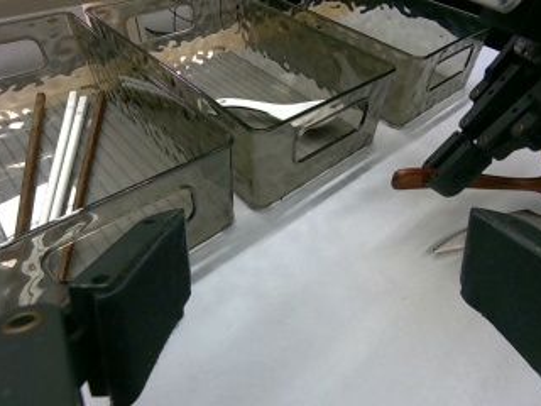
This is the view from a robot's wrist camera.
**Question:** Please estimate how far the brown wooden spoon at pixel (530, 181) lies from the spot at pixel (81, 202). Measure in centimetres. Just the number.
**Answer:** 33.0

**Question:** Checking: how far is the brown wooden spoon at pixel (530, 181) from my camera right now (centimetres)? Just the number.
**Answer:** 24.9

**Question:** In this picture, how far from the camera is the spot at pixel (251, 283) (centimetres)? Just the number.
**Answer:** 24.4

